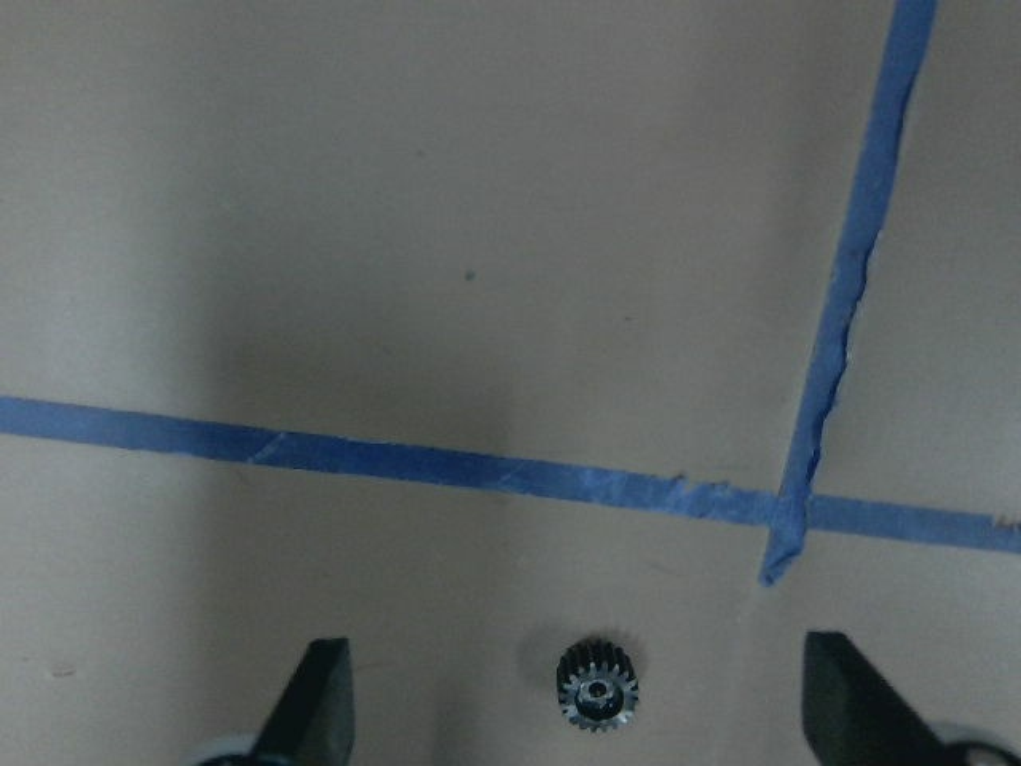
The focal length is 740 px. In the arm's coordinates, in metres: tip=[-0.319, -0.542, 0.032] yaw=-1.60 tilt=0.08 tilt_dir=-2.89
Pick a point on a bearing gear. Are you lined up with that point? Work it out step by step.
Bearing gear: at (597, 685)
Going straight down, the gripper lands at: (557, 567)
Gap right in the picture ≈ 0.010 m
Gap up in the picture ≈ -0.032 m
Picture right, in the arm's axes = (cos(yaw), sin(yaw)) = (cos(-1.60), sin(-1.60)) = (-0.029, -1.000)
Picture up, in the arm's axes = (-sin(yaw), cos(yaw)) = (1.000, -0.029)
Move = gap right × picture right + gap up × picture up = 0.010 × (-0.029, -1.000) + (-0.032) × (1.000, -0.029) = (-0.032, -0.009) m
Target = tip + move = (-0.319, -0.542) + (-0.032, -0.009) = (-0.351, -0.551) m
Length of the move = √((-0.032)² + (-0.009)²) = 0.033 m
Lined up (within 0.02 m)? 0.033 ≥ 0.02, so no
